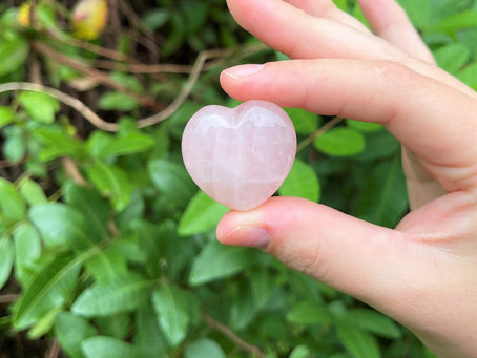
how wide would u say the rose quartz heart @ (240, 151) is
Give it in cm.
3cm

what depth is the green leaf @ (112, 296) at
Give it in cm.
25cm

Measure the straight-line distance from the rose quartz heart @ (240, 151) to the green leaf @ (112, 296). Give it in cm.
8cm

